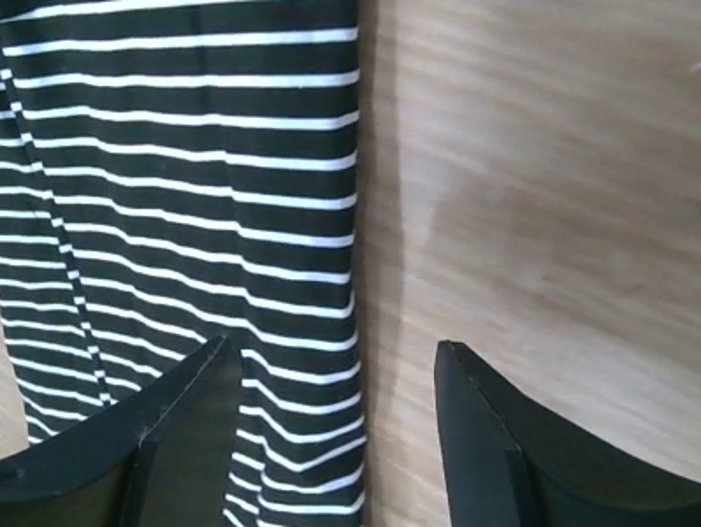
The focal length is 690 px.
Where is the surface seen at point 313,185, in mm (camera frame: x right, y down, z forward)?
(-9, -19, 163)

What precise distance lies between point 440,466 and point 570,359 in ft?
0.182

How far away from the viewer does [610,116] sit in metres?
0.135

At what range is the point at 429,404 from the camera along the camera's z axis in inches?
7.37

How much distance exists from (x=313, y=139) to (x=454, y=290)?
5.0 centimetres

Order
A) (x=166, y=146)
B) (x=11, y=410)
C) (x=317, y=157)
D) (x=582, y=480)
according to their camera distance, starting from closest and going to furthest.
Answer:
(x=582, y=480) → (x=317, y=157) → (x=166, y=146) → (x=11, y=410)

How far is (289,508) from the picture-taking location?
0.685ft

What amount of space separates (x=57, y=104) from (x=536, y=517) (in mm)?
190

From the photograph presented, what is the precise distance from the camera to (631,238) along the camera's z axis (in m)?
0.141

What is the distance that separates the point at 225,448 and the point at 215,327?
0.258 ft

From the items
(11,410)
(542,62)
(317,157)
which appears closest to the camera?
(542,62)

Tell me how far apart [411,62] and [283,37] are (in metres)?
0.029

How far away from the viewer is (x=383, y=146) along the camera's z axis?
0.166 m

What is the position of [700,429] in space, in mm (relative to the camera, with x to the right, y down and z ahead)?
(75, 36, 147)

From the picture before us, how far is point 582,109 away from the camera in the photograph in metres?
0.137

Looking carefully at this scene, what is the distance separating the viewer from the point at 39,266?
9.78 inches

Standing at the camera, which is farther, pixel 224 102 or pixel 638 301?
pixel 224 102

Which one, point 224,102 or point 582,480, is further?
point 224,102

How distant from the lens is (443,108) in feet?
0.505

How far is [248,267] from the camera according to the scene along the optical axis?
18.5 centimetres

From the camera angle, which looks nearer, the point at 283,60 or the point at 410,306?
the point at 283,60

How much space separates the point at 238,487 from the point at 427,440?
0.073m

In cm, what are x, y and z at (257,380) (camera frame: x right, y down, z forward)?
(-2.7, 3.4, 20.0)
